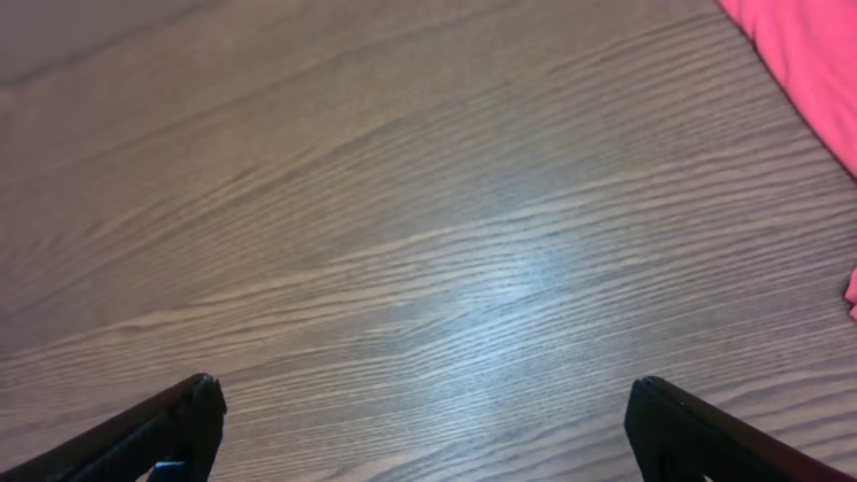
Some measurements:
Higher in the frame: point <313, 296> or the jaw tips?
Point <313, 296>
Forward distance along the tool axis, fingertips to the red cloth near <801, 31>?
29.9 cm
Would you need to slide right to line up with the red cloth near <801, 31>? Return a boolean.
True
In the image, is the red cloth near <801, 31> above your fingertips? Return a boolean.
True
